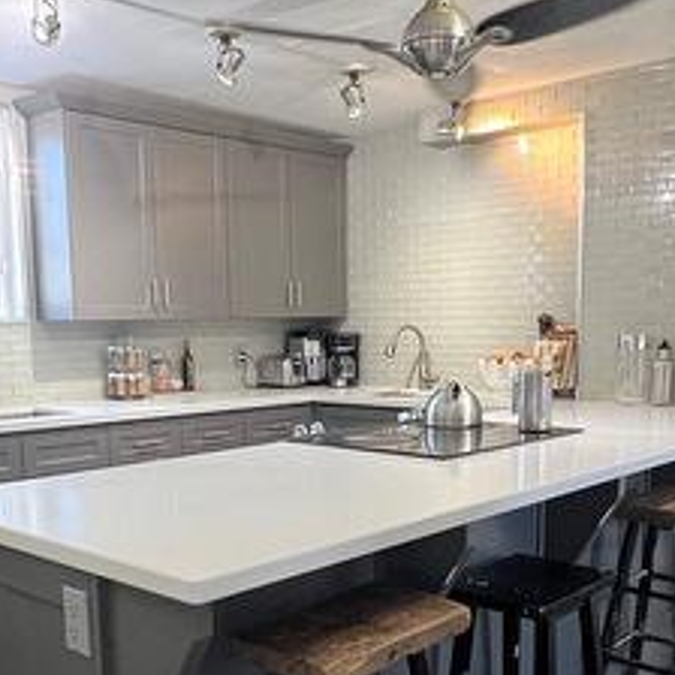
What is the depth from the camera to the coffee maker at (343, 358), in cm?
530.1
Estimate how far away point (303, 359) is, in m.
5.27
